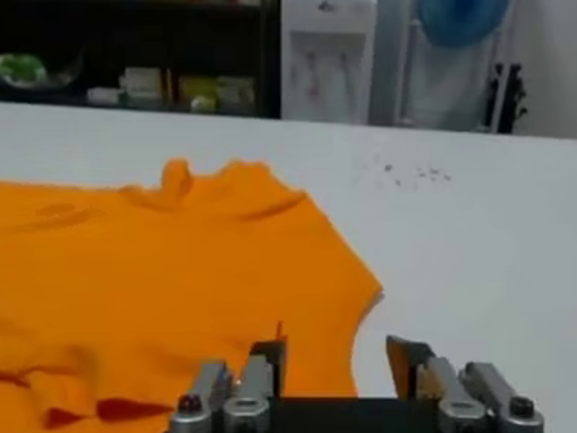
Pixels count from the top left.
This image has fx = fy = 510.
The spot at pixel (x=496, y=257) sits 0.45 m from the camera.
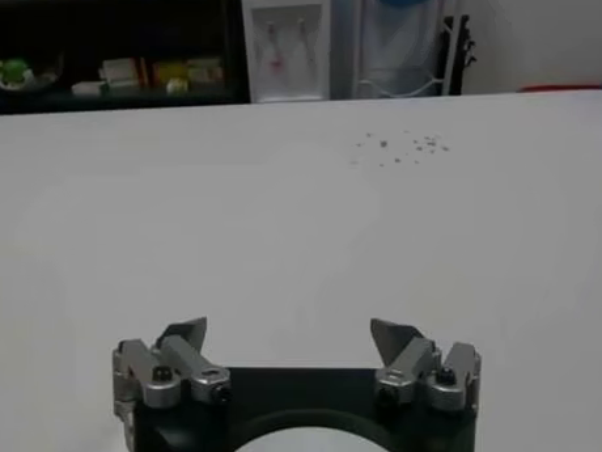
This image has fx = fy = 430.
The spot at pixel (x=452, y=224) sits 0.40 m from the camera.
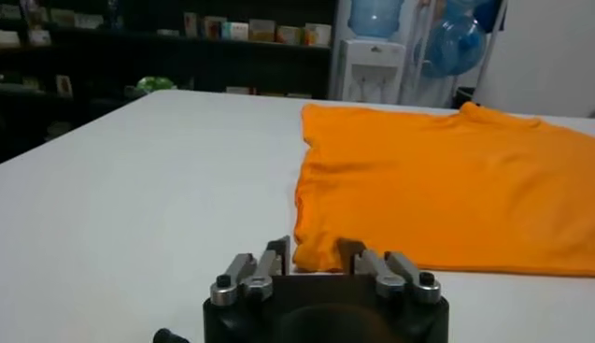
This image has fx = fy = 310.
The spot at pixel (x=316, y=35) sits 1.61 m from the camera.
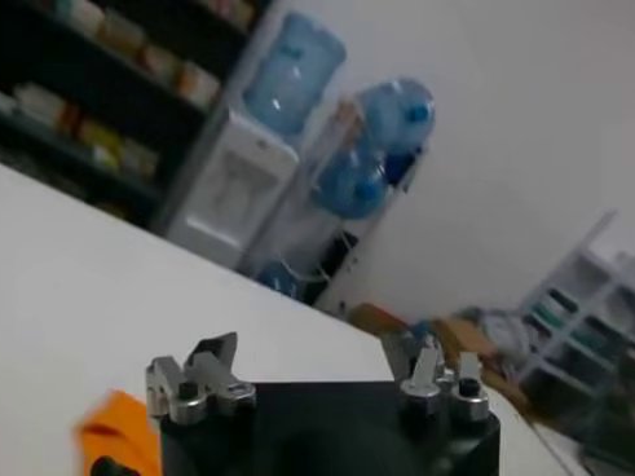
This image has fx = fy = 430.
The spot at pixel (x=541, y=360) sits 2.44 m from the camera.
